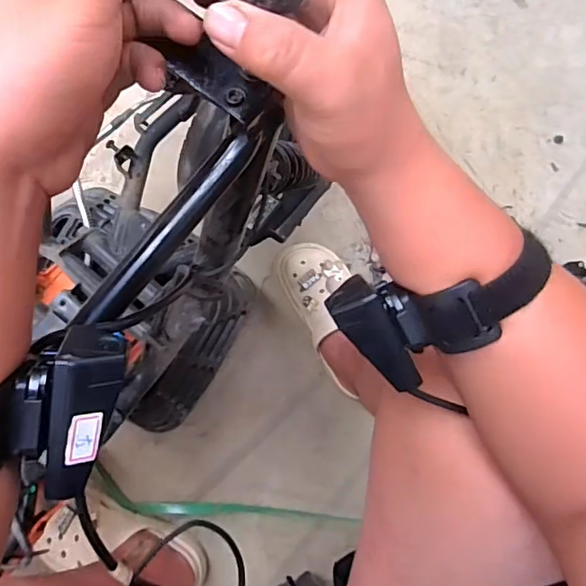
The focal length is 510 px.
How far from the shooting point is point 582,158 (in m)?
0.95

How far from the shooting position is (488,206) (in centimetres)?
26.8

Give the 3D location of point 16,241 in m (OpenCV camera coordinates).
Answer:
(-0.107, -0.021, 0.192)

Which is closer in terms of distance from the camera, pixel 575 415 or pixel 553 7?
pixel 575 415

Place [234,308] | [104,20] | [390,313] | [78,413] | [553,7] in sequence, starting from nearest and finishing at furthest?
1. [104,20]
2. [78,413]
3. [390,313]
4. [234,308]
5. [553,7]

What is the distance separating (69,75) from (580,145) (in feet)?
3.35

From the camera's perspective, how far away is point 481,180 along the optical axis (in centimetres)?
92.3

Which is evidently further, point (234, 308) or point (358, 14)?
point (234, 308)

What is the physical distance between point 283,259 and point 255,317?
109 millimetres

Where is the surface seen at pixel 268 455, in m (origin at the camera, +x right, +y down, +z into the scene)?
(-0.043, 0.250, 0.875)

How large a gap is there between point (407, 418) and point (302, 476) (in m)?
0.52

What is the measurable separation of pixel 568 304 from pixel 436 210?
88 mm

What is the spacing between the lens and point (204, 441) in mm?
872

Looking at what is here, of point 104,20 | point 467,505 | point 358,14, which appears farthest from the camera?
point 467,505

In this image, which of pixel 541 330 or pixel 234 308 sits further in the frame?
pixel 234 308

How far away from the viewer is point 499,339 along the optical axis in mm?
281

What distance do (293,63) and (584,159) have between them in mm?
955

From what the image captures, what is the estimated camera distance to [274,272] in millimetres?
888

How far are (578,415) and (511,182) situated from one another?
748 mm

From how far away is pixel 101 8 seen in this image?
0.514ft

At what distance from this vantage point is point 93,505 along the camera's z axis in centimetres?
77.5

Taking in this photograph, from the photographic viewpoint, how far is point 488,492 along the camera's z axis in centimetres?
36.0

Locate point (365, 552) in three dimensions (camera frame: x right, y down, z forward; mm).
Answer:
(56, 201, 455)
